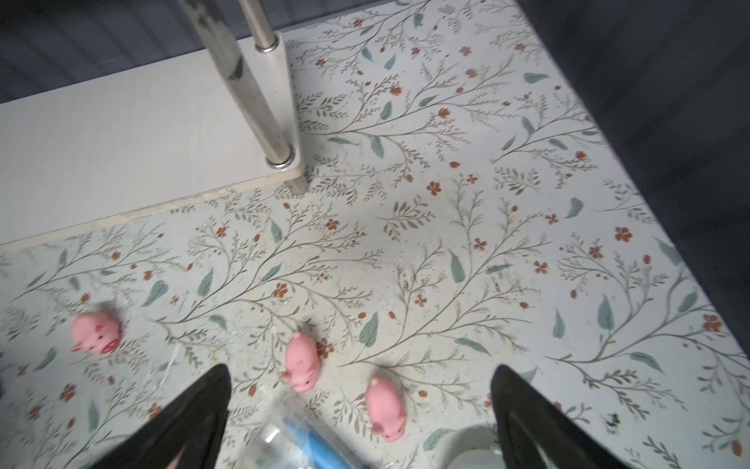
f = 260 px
Prompt: The metal post at (266, 41) sits on which side of the fingers, left or right?
Response: left

Prompt: The rail-side pig at (384, 403) sits on which side of the fingers, left or right?
Response: right

Prompt: I need the approach-axis distance from the fingertips to the metal post at (266, 41). (Unit: cm)
Response: 31.6 centimeters

Prompt: What's the z-distance of the rail-side pig at (384, 403) from the camera? (Unit: cm)
Response: 22.6 centimeters

Prompt: Point the gripper at the rail-side pig at (384, 403): going by the camera picture, up or down?
Response: down

